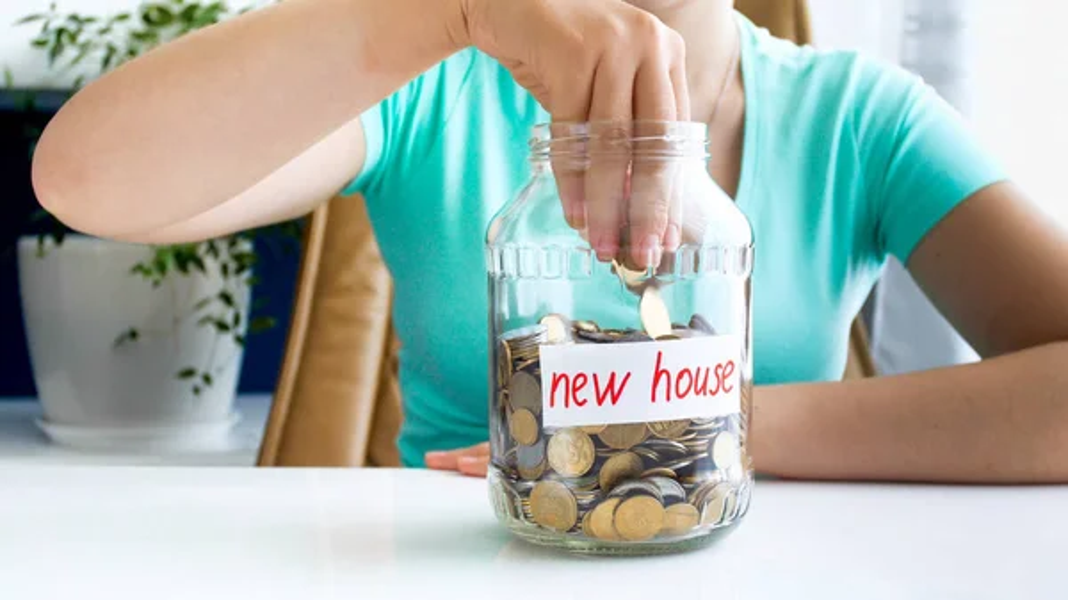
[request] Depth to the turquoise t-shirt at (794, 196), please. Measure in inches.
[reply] About 43.1 in.
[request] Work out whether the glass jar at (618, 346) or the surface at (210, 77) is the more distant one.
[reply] The surface at (210, 77).
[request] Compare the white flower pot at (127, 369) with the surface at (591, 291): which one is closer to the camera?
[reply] The surface at (591, 291).
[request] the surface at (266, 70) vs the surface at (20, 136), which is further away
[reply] The surface at (20, 136).
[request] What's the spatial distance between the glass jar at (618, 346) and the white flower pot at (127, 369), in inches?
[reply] About 40.0 in.
